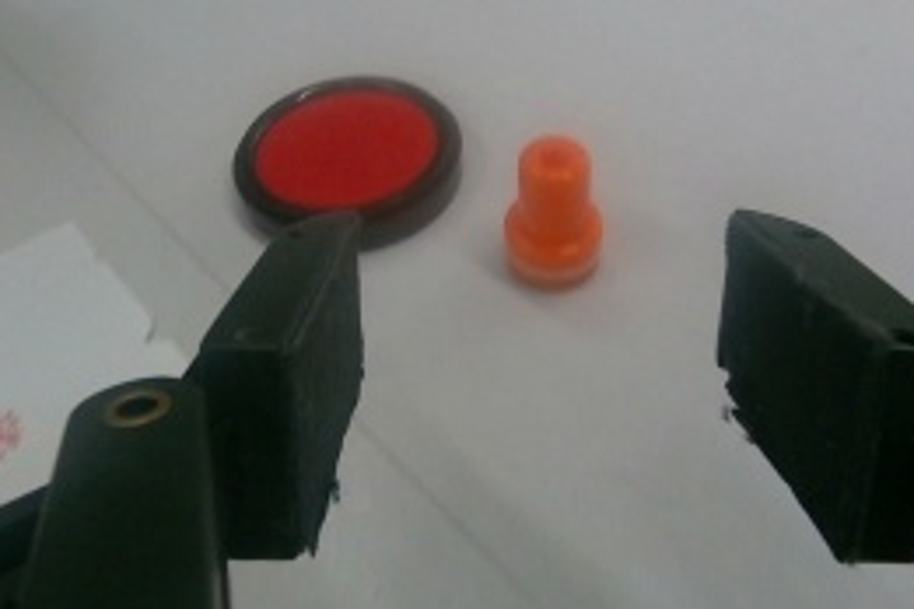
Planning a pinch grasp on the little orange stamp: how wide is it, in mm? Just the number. 25
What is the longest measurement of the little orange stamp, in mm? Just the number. 40
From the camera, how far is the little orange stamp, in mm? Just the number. 190
